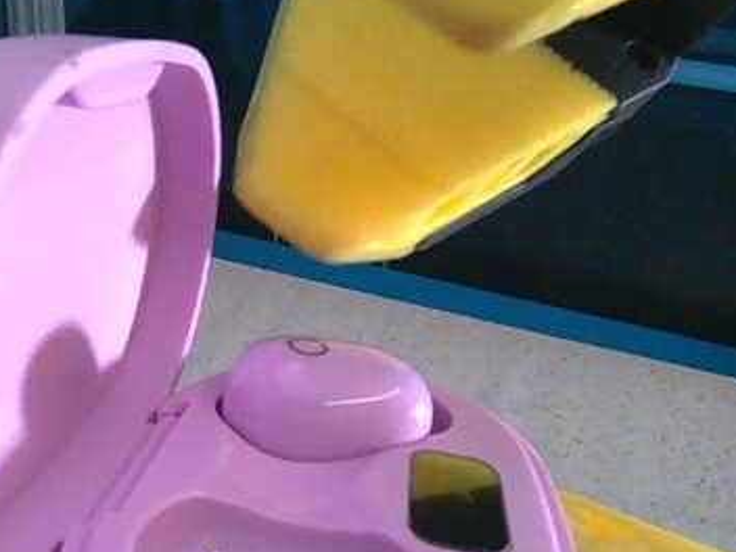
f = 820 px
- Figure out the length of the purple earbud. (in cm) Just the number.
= 2.3
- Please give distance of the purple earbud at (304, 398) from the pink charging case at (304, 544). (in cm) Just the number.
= 1.9
